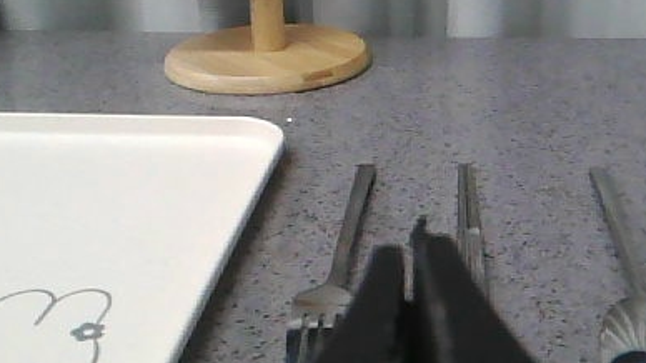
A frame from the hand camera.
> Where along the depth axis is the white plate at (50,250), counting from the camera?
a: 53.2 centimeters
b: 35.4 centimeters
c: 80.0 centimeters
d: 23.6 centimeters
b
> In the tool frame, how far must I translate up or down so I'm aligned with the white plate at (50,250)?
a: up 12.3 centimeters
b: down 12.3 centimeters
b
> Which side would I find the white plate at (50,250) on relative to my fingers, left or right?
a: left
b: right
a
